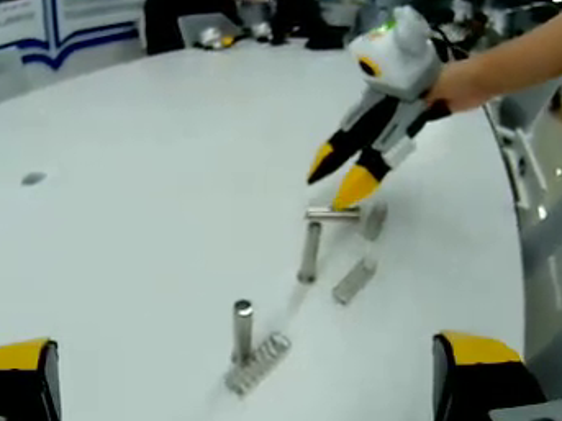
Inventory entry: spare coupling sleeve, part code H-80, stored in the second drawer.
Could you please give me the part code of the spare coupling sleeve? H-80
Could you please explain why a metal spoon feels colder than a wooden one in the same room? Metal conducts heat away from your hand faster than wood does, so it feels colder.
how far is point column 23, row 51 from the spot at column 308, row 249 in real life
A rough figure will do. ~223 cm
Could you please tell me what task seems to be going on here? Someone seems to be using a hand-held gripper to pick up or sort small parts on a table.
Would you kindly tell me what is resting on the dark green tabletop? The tabletop is actually white; small cylinders and springs are on it.
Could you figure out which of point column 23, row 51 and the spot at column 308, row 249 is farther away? Point column 23, row 51
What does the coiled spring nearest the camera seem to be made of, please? It seems to be made of metal wire.
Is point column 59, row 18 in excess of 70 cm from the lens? Yes
